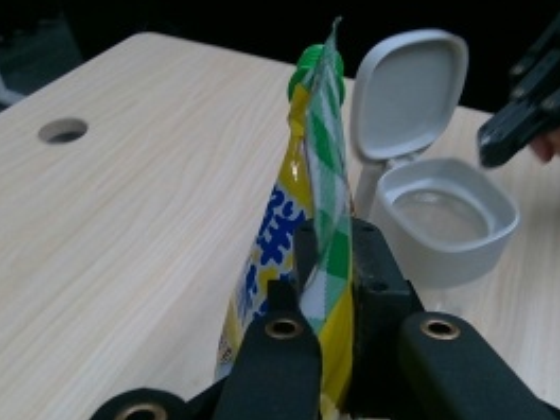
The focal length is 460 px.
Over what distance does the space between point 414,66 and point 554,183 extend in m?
0.276

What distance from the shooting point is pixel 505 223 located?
10.39 inches

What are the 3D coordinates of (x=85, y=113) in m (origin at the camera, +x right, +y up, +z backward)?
(-0.214, 0.106, -0.517)

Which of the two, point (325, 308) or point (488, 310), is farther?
point (488, 310)

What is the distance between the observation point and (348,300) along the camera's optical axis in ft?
0.266

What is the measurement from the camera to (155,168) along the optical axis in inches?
17.64

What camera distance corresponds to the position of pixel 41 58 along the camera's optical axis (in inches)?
80.40

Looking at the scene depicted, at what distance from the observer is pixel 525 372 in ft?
0.990

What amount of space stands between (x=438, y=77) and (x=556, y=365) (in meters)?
0.212

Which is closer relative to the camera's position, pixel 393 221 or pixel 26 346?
pixel 393 221

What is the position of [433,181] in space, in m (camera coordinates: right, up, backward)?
(0.101, 0.019, -0.300)

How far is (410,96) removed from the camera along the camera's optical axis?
279 mm

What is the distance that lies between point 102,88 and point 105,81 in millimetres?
16

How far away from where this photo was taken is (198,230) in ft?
1.280

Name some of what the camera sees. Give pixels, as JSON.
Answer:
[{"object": "pouch", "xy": [310, 170]}]

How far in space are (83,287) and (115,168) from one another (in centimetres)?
14.3

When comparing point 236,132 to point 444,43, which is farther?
point 236,132

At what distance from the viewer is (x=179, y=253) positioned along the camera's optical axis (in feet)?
1.217
